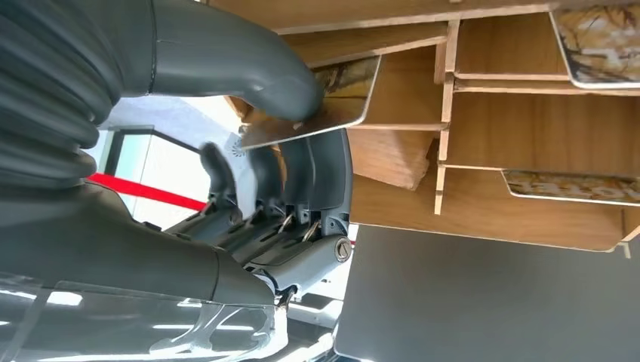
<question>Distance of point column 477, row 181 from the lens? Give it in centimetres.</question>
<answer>21.1 cm</answer>
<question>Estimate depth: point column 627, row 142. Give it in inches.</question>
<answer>5.9 in</answer>
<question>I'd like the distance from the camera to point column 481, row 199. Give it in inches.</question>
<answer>8.2 in</answer>
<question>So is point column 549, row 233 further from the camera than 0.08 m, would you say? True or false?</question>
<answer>true</answer>
